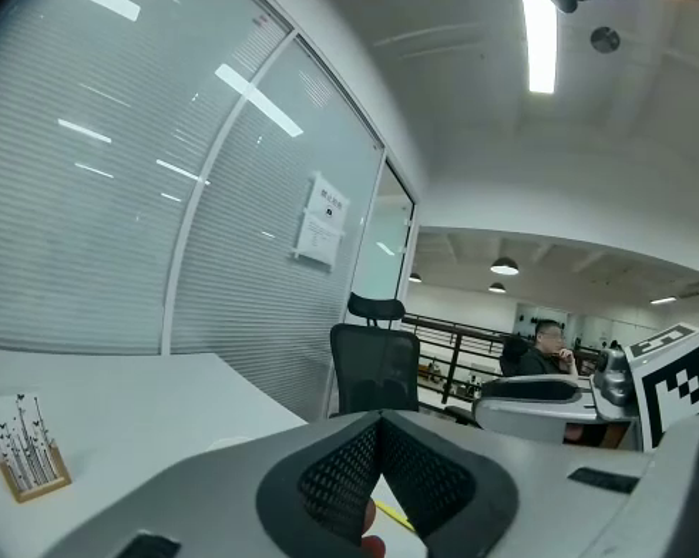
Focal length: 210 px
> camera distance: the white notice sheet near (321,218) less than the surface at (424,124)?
yes
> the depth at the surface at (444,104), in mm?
2213 millimetres
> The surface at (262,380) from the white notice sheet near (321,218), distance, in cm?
96.3 centimetres
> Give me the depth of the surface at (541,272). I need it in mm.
3424 millimetres
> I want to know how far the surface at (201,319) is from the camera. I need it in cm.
80.5 centimetres
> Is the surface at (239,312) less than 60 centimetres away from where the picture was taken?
no
